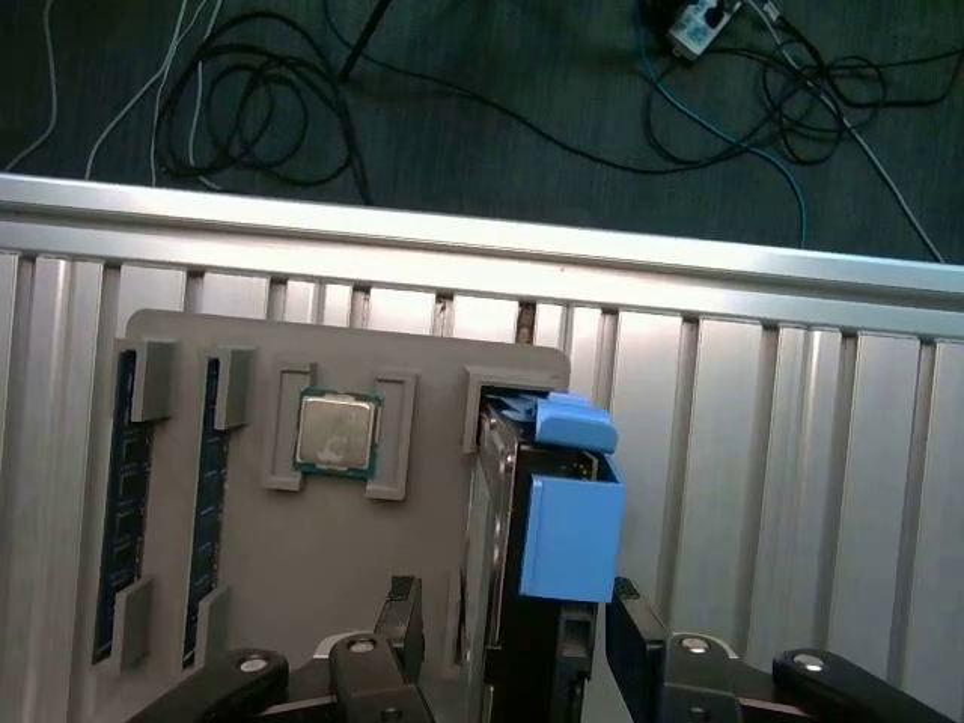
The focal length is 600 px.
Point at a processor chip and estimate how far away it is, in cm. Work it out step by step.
Location: (336, 443)
Edges: (333, 473), (341, 394)
Size in pixels = √((341 − 333)² + (473 − 394)²) = 79 px
Physical size ≈ 3.6 cm
Depth = focal length × physical size ÷ size in pixels = 600 × 3.6 ÷ 79 = 27.3 cm
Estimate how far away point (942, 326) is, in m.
0.292
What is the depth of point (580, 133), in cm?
113.1
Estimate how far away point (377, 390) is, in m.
0.271
